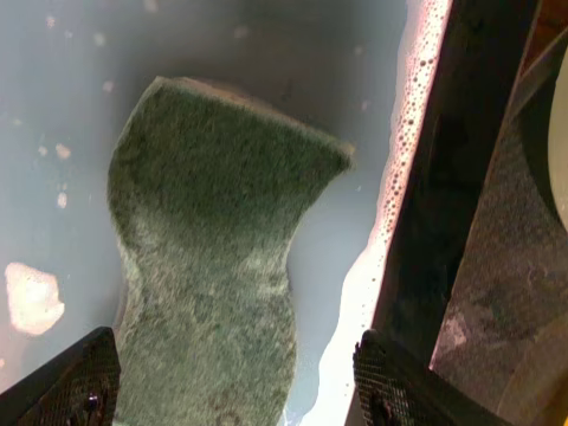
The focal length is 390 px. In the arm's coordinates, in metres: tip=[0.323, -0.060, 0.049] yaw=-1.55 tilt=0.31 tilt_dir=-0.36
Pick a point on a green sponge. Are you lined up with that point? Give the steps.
Green sponge: at (212, 260)
Going straight down, the gripper lands at: (221, 291)
Error right in the picture ~ -0.004 m
Error up in the picture ~ 0.011 m
Picture right, in the arm's axes = (cos(yaw), sin(yaw)) = (cos(-1.55), sin(-1.55)) = (0.021, -1.000)
Picture up, in the arm's axes = (-sin(yaw), cos(yaw)) = (1.000, 0.021)
Move = error right * picture right + error up * picture up = -0.004 * (0.021, -1.000) + 0.011 * (1.000, 0.021) = (0.011, 0.004) m
Goal = tip + move = (0.323, -0.060) + (0.011, 0.004) = (0.334, -0.056) m
Distance to move = sqrt(0.011**2 + 0.004**2) = 0.012 m
Lined up (within 0.02 m)? 0.012 < 0.02, so yes
